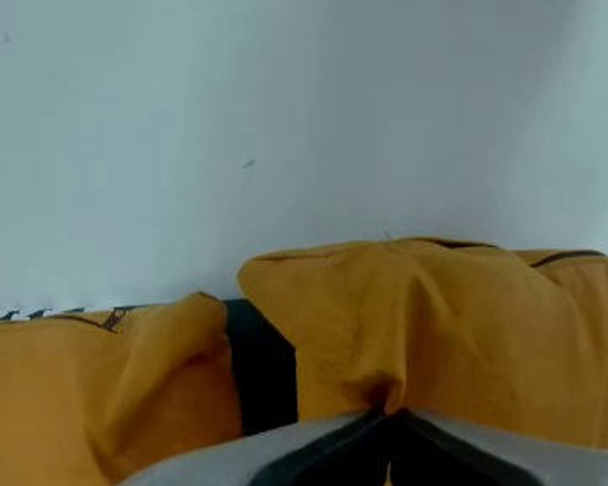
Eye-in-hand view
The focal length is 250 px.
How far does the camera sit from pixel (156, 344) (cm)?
~12.3 centimetres
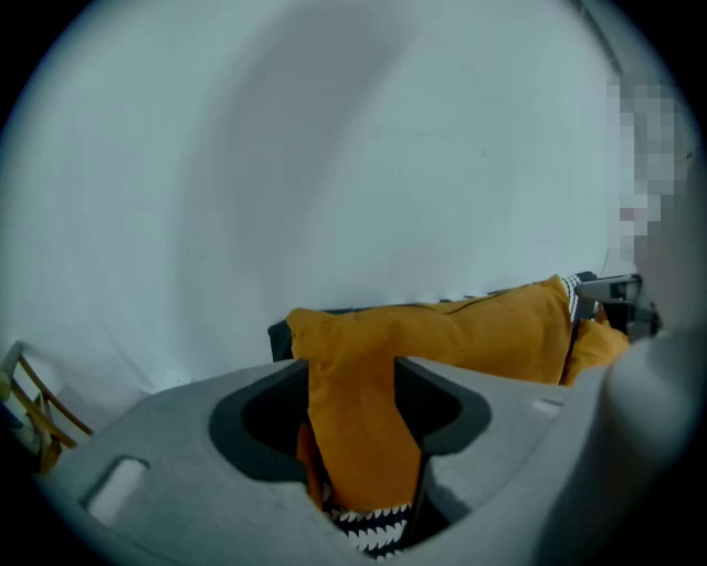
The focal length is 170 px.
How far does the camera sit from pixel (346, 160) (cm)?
~19.6 centimetres
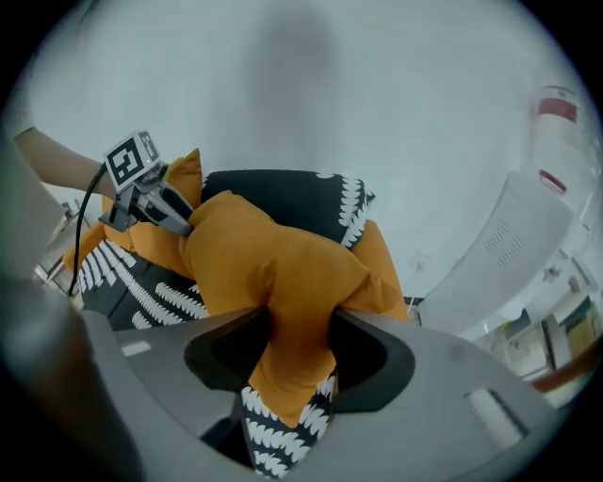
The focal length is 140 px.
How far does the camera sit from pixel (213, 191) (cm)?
~38.3 centimetres
